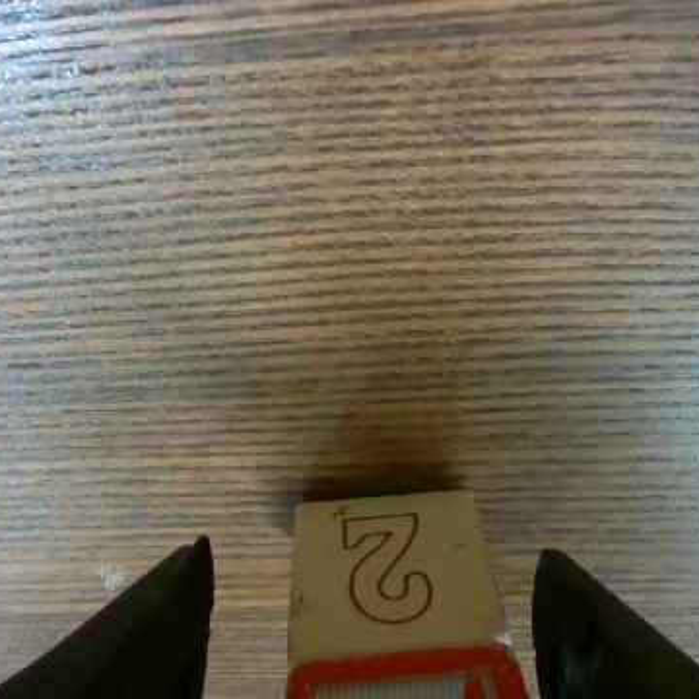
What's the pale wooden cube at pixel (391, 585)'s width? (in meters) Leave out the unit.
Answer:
0.03
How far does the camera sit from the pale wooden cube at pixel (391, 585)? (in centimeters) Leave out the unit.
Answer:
9
